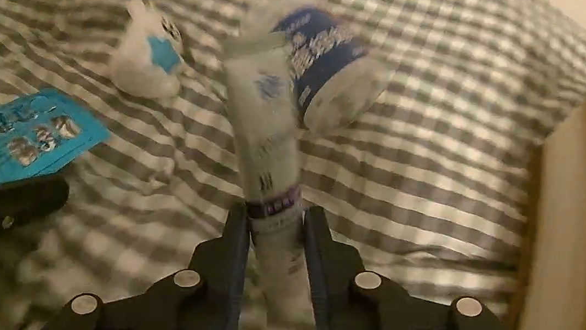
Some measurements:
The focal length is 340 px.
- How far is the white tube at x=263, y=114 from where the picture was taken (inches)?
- 3.5 inches.
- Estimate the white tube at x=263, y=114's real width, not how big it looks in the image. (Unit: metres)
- About 0.018 metres across.
